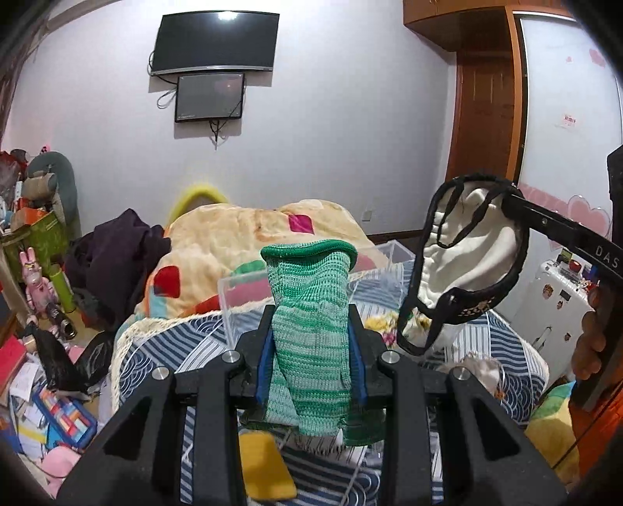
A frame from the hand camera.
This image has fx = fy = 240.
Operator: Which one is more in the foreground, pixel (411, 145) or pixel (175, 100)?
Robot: pixel (175, 100)
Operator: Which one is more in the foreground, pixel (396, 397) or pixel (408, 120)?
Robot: pixel (396, 397)
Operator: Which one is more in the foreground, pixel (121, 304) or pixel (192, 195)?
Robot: pixel (121, 304)
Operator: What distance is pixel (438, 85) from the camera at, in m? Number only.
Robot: 1.63
